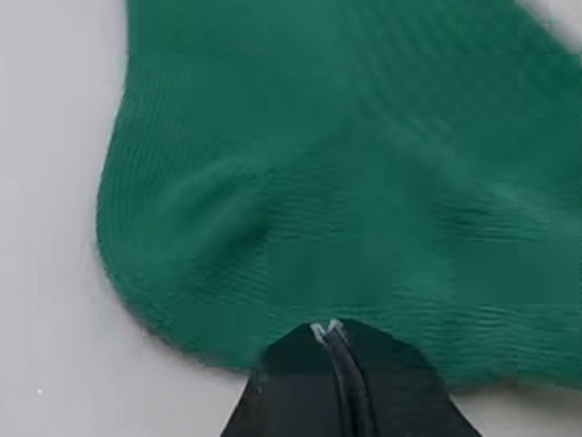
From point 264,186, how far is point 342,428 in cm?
5.6

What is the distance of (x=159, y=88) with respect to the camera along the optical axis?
0.131m

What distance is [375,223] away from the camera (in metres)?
0.115

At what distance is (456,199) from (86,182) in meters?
0.060

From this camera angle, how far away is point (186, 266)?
0.109 m

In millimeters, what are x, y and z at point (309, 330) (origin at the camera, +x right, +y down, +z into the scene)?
(2, 13, 90)

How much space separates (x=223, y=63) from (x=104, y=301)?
49 millimetres

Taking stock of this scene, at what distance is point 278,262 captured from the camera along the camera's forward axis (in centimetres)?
11.2

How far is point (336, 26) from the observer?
0.455ft

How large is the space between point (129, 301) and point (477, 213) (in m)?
0.052

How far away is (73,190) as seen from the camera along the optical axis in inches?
4.95

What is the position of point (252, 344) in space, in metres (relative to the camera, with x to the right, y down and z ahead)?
(-0.005, 0.017, 0.104)

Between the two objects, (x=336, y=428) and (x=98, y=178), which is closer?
(x=336, y=428)

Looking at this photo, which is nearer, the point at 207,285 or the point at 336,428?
the point at 336,428

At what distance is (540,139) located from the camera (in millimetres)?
123

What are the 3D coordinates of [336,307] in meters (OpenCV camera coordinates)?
(0.006, 0.013, 0.107)

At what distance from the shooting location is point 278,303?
0.108m

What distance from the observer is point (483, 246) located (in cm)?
10.9

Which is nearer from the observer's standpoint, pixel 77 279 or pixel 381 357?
pixel 381 357

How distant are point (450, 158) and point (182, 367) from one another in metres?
0.052
